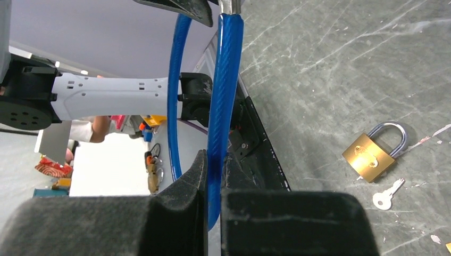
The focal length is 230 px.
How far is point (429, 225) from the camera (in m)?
0.232
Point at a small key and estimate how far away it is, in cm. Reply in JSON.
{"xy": [382, 197], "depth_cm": 26.9}
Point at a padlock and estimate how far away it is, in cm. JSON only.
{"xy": [367, 157], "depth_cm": 27.7}
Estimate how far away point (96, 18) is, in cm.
56.4
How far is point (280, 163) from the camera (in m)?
0.404
